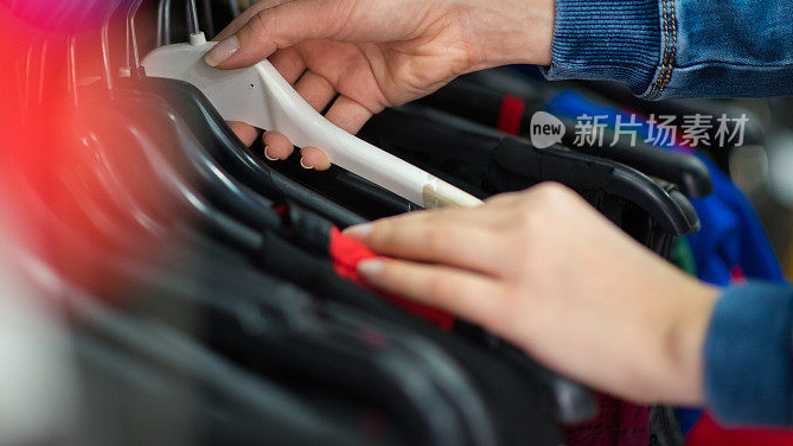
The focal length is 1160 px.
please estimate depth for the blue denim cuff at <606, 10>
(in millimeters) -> 769 mm.
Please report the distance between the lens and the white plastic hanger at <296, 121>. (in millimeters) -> 712 mm.
